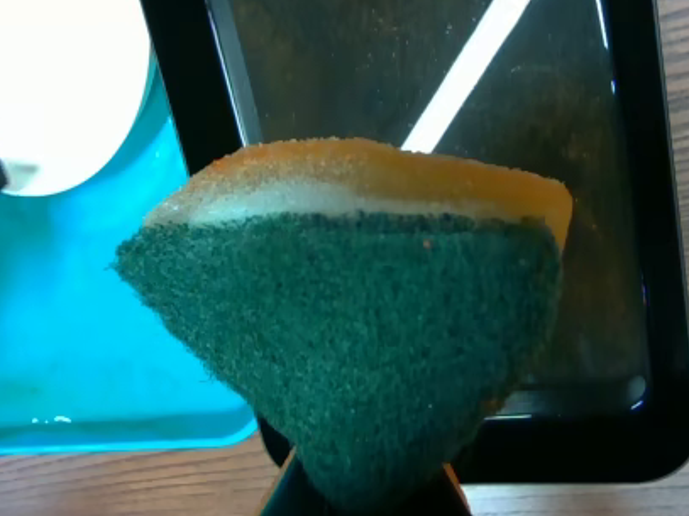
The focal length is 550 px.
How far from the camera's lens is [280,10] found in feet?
0.807

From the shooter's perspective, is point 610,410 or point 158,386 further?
point 158,386

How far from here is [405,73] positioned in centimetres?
23.7

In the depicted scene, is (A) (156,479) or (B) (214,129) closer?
(B) (214,129)

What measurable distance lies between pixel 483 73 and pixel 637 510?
0.719 feet

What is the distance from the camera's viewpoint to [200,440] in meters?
0.310

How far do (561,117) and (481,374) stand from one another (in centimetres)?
18.8

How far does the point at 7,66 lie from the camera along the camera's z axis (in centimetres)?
29.6

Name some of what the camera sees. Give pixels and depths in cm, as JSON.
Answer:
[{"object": "black tray", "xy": [623, 195], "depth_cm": 22.5}]

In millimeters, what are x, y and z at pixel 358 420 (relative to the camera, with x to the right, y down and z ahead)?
(2, 20, 68)

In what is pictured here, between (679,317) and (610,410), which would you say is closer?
(679,317)

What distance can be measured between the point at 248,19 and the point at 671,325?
226mm

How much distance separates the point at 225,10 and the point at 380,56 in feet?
0.253

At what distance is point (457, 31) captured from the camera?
226mm

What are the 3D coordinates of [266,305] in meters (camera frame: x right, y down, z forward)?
(-0.009, 0.006, 0.068)

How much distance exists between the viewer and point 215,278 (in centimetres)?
6.9

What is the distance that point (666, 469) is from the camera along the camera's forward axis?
209 millimetres

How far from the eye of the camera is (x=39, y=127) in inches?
11.78
